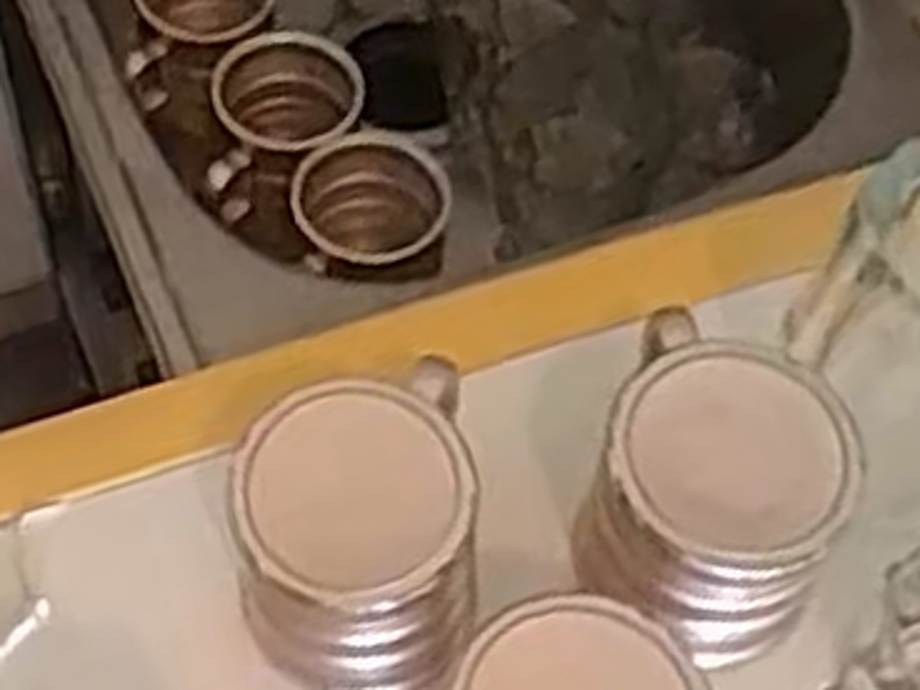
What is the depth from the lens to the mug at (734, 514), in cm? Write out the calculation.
Opposite edges: (784, 353), (652, 618)
True size across the view: about 9.2 cm
Size in pixels = sqrt((784 - 652)^2 + (618 - 353)^2) = 296 px
Focal length: about 1820 px
Depth = focal length * true size / size in pixels = 1820 * 9.2 / 296 = 56.6 cm
